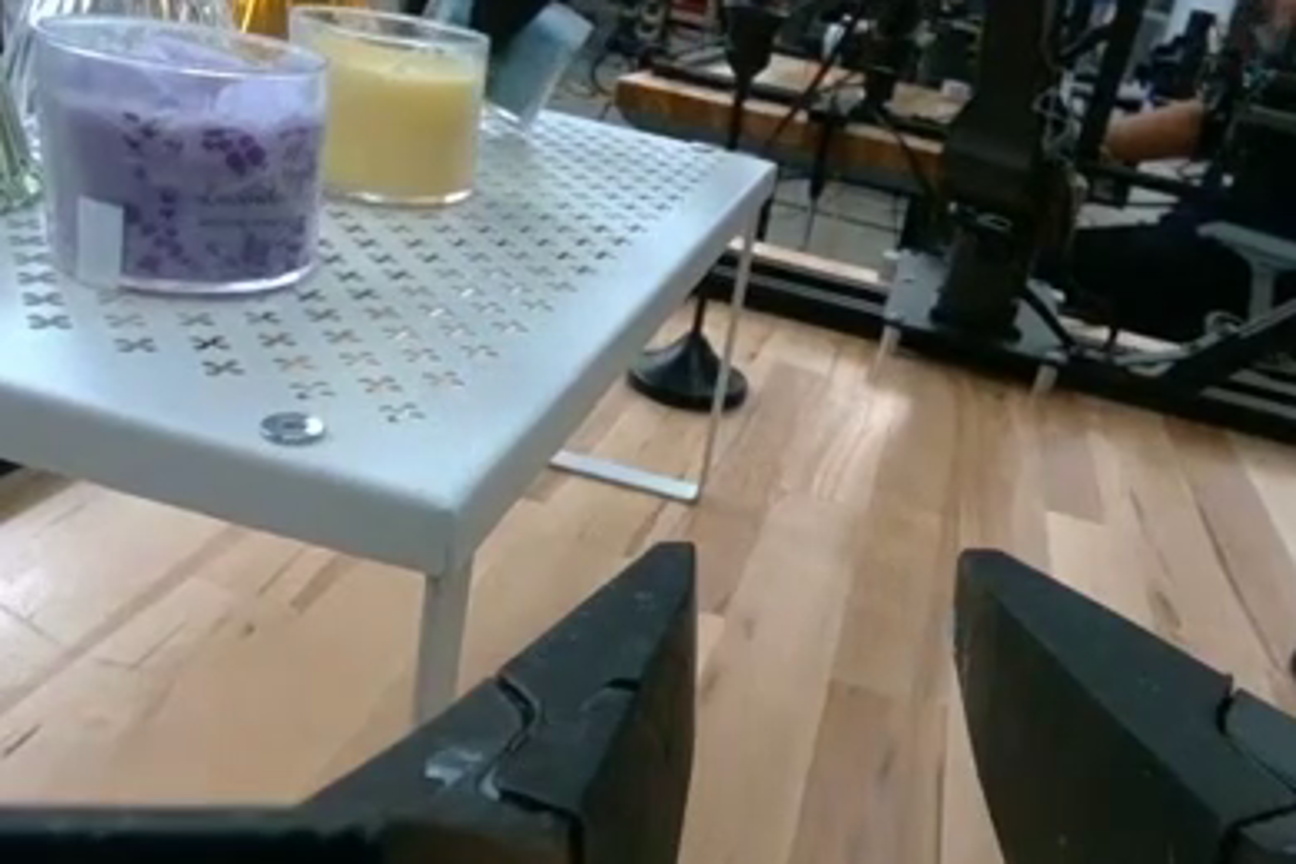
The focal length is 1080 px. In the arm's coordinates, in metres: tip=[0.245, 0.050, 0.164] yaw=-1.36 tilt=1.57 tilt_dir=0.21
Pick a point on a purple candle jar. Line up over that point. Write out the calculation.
Purple candle jar: at (174, 147)
Going straight down, the gripper lands: below the image
Offset right in the image ≈ -0.126 m
Offset up in the image ≈ 0.116 m
Image right, in the arm's axes = (cos(yaw), sin(yaw)) = (cos(-1.36), sin(-1.36)) = (0.209, -0.978)
Image up, in the arm's axes = (-sin(yaw), cos(yaw)) = (0.978, 0.209)
Move = offset right * image right + offset up * image up = -0.126 * (0.209, -0.978) + 0.116 * (0.978, 0.209) = (0.087, 0.147) m
Goal = tip + move = (0.245, 0.050) + (0.087, 0.147) = (0.332, 0.197) m
Distance to move = sqrt(0.087^2 + 0.147^2) = 0.171 m
Lined up already (within 0.02 m)? 0.171 >= 0.02, so no
